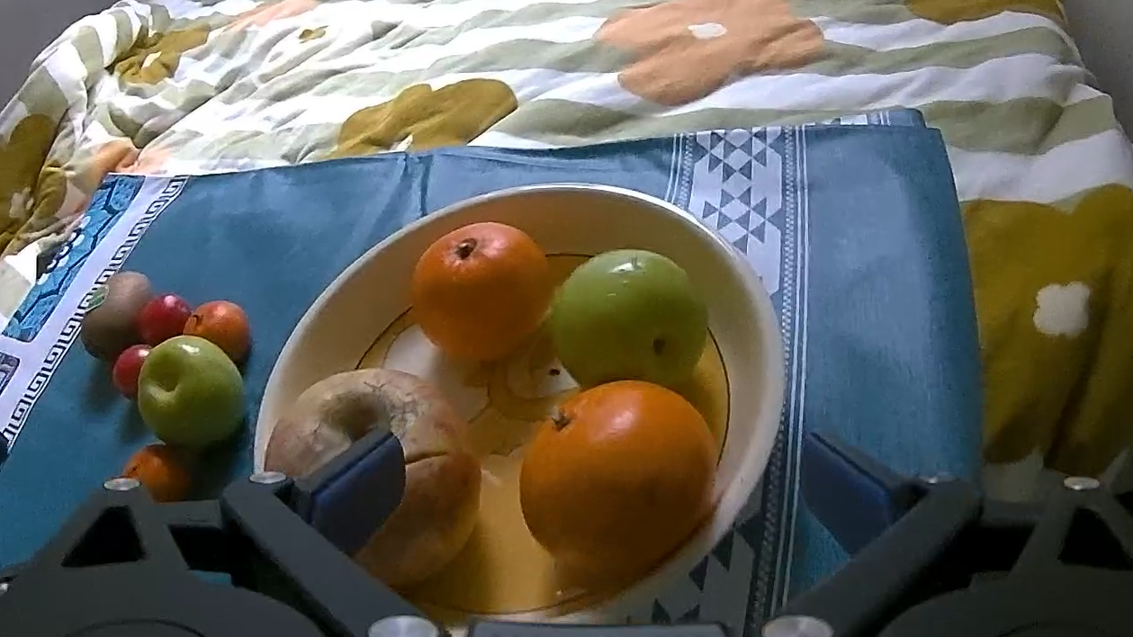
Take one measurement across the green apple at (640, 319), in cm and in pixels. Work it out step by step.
True size: about 5.7 cm
Endpoints: (546, 318), (708, 321)
Size in pixels = sqrt((708 - 546)^2 + (321 - 318)^2) = 162 px
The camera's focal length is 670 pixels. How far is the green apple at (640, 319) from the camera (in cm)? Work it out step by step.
Depth = focal length * true size / size in pixels = 670 * 5.7 / 162 = 23.6 cm
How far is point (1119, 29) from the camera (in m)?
0.719
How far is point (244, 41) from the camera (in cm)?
110.4
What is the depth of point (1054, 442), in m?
0.409
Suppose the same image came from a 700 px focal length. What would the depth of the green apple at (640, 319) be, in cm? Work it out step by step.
Depth = focal length * true size / size in pixels = 700 * 5.7 / 162 = 24.6 cm
